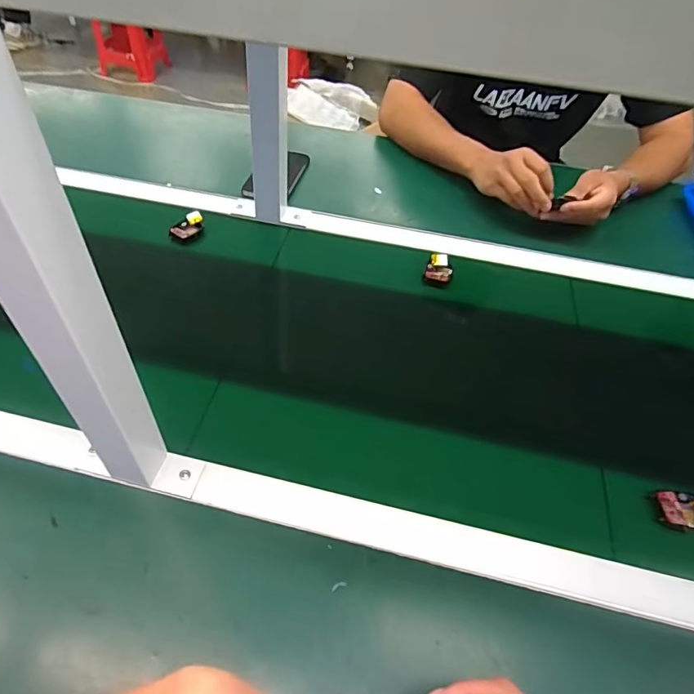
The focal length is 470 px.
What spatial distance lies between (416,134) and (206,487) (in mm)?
712

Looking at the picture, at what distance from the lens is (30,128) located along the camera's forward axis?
0.21 metres

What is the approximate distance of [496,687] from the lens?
11.93 inches

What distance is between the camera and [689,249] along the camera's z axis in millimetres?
773

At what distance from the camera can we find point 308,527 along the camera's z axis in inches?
16.45

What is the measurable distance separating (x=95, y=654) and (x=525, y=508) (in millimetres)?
401

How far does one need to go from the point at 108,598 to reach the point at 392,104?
87.3 centimetres

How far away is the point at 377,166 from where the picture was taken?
0.89 m

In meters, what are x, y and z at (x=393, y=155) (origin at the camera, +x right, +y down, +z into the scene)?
(0.083, -0.357, 0.905)

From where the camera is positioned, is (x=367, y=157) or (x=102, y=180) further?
(x=367, y=157)

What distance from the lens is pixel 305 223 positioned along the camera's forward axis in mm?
722

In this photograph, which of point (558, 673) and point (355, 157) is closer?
point (558, 673)

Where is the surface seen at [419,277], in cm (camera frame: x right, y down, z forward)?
(9.6, -9.6, 66.5)

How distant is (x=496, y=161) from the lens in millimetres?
740

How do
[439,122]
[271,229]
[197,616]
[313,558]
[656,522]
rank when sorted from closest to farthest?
[197,616], [313,558], [656,522], [271,229], [439,122]

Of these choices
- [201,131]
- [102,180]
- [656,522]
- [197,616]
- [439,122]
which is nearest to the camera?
[197,616]

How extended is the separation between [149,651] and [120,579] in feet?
0.21

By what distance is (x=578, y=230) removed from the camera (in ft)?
2.54

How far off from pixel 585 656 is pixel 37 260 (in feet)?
1.53

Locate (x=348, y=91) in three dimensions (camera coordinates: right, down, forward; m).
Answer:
(-0.005, -1.145, 2.169)

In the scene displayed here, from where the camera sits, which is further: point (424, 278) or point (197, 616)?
point (424, 278)

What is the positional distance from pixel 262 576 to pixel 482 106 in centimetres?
97.7

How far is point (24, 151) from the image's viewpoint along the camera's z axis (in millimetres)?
207
